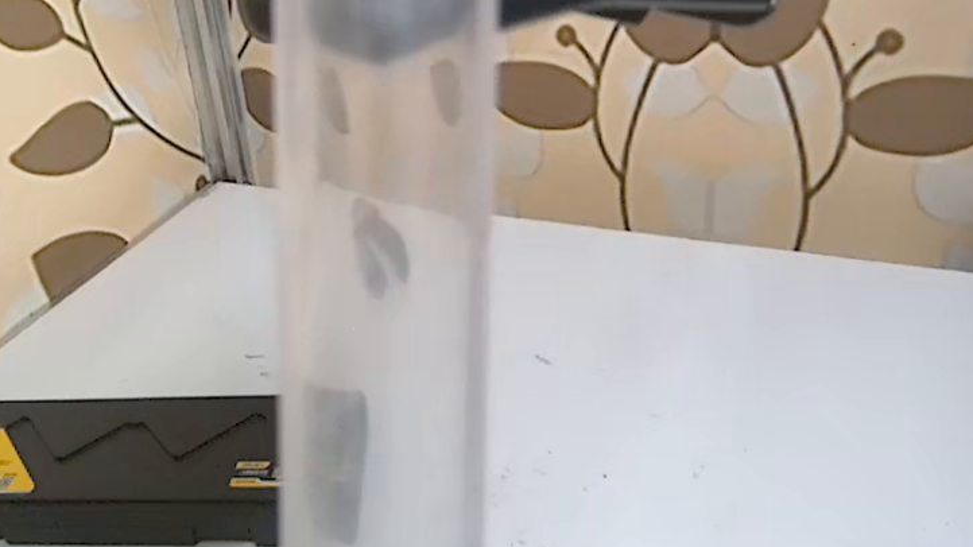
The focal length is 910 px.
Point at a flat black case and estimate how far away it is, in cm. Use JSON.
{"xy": [86, 488], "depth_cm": 48.0}
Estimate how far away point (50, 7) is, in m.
0.727
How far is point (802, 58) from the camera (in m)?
0.654
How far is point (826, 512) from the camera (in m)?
0.438
